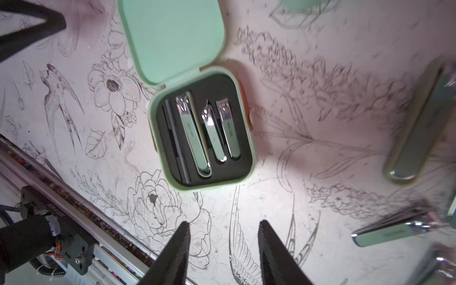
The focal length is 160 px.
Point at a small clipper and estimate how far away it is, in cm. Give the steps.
Pixel: (224, 108)
Endpoints: (221, 100), (236, 157)
Span in the image = √((236 - 221)² + (157 - 100)²) = 59 px
Physical span ≈ 5.5 cm
Distance = focal length × physical span / span in the image = 160 × 5.5 / 59 = 14.9 cm
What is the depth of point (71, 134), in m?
0.260
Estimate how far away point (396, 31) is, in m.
0.118
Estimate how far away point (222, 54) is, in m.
0.162
